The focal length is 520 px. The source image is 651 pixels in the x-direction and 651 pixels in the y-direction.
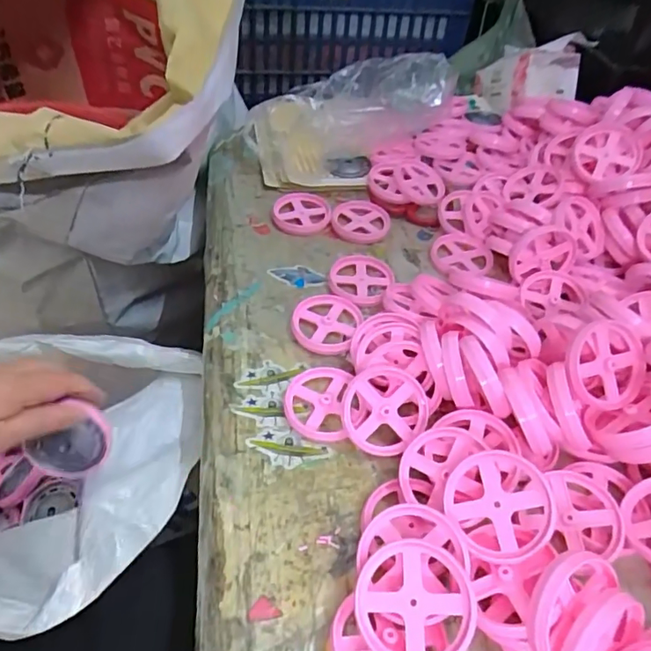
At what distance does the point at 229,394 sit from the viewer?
0.419 m

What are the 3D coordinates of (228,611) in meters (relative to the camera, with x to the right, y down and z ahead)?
(-0.058, 0.172, 0.313)

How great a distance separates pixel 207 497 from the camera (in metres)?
0.362

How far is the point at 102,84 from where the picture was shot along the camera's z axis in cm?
115.3

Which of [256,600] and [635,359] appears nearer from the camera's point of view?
[256,600]

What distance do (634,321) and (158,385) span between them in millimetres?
416

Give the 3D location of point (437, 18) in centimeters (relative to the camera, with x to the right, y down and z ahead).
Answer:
(25.3, -69.2, 117.4)

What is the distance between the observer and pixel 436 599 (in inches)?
11.18

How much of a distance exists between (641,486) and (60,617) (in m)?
0.377

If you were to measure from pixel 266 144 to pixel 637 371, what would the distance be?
46.8cm

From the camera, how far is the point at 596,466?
1.249 feet

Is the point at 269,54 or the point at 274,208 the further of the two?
the point at 269,54

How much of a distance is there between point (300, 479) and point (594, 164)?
47.4 cm

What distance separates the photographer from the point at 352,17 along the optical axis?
1.183 m

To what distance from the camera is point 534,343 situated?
40.4 centimetres

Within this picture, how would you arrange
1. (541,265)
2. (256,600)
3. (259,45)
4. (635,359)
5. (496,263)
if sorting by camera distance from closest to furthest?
(256,600) < (635,359) < (541,265) < (496,263) < (259,45)

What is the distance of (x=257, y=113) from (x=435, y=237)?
30.4 centimetres

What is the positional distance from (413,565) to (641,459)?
183mm

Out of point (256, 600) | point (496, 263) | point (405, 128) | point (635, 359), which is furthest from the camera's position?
point (405, 128)

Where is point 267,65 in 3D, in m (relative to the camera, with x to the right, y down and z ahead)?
(-0.130, -0.585, 1.174)

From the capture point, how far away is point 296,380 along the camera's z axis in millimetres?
427

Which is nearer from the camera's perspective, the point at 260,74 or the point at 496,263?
the point at 496,263

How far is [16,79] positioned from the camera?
1.038 m
